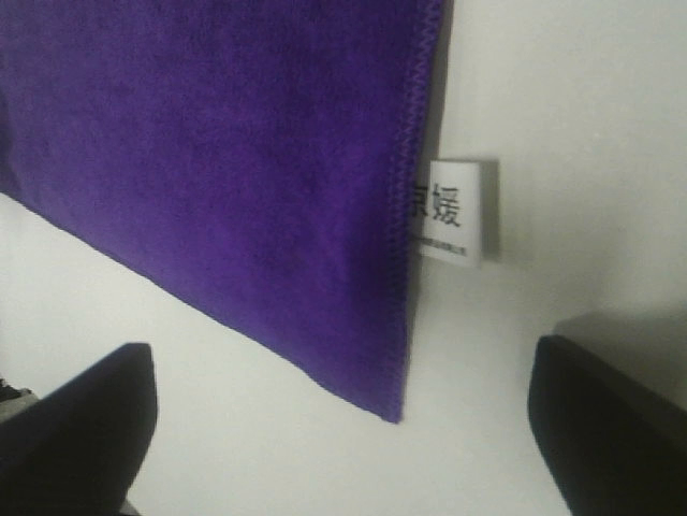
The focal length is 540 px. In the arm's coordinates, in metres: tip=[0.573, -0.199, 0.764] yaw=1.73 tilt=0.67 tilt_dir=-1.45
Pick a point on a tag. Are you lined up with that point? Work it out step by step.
Tag: pixel (449, 210)
Going straight down, the gripper lands at: (419, 323)
Offset right in the picture ~ 0.008 m
Offset up in the picture ~ 0.034 m
Picture right, in the arm's axes = (cos(yaw), sin(yaw)) = (cos(1.73), sin(1.73)) = (-0.159, 0.987)
Picture up, in the arm's axes = (-sin(yaw), cos(yaw)) = (-0.987, -0.159)
Move = offset right * picture right + offset up * picture up = 0.008 * (-0.159, 0.987) + 0.034 * (-0.987, -0.159) = (-0.035, 0.002) m
Target = tip + move = (0.573, -0.199) + (-0.035, 0.002) = (0.538, -0.197) m
Length of the move = sqrt((-0.035)**2 + 0.002**2) = 0.035 m
Lined up (within 0.02 m)? 0.035 >= 0.02, so no
